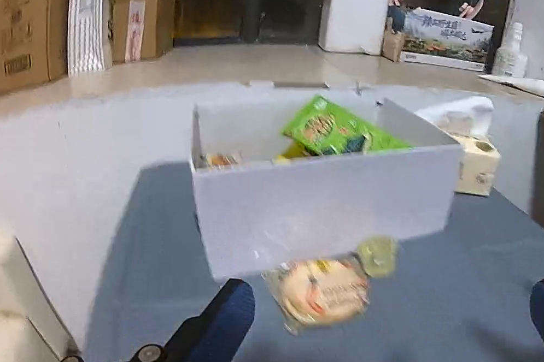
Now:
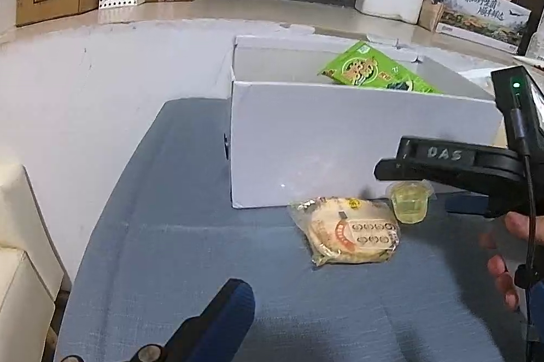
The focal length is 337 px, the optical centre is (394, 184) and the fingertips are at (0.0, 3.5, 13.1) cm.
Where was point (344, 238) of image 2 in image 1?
[315, 304]
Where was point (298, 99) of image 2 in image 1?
[255, 182]
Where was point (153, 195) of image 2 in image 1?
[140, 274]
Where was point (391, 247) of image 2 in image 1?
[361, 305]
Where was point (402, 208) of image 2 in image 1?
[370, 262]
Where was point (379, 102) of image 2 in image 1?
[337, 170]
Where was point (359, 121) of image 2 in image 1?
[320, 189]
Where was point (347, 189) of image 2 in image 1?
[317, 250]
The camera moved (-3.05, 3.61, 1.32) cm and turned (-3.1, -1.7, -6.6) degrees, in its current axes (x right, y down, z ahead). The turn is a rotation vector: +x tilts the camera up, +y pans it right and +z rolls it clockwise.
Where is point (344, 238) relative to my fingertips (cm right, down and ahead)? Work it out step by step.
Match in image 1: (315, 304)
Lens distortion: too large to triangulate
Depth ≈ 26.4 cm
Right of the camera = (x − centre x) × depth / focal length = (344 − 394) × 26.4 / 337 = -3.9 cm
Down from the camera = (y − centre y) × depth / focal length = (238 − 184) × 26.4 / 337 = 4.2 cm
Offset = (right, down, depth) − fingertips = (-3.9, 4.2, 26.4) − (0.0, 3.5, 13.1) = (-3.9, 0.7, 13.3) cm
Between the fingers? no
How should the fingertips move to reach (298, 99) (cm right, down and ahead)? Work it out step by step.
Match in image 1: (255, 182)
Lens distortion: small
Corrected for the turn = (255, 182) rotated by (3.1, 1.7, 6.6) degrees = (268, 149)
Parallax in y = 149 − 99 = 50 px
Pixels from centre = 149 − 184 = -35 px
Depth = (focal length × move down − pixels from centre × move ahead) / parallax = (337 × 3.61 − (-35) × 1.32) / 50 = (1216.57 − (-46.2)) / 50 = 1262.77 / 50 = 25.3 cm
Right of the camera ≈ -7.6 cm
Down from the camera ≈ -6.7 cm
Offset = (right, down, depth) − fingertips = (-7.6, -6.7, 25.3) − (0.0, 3.5, 13.1) = (-7.6, -10.2, 12.2) cm
Between the fingers? no
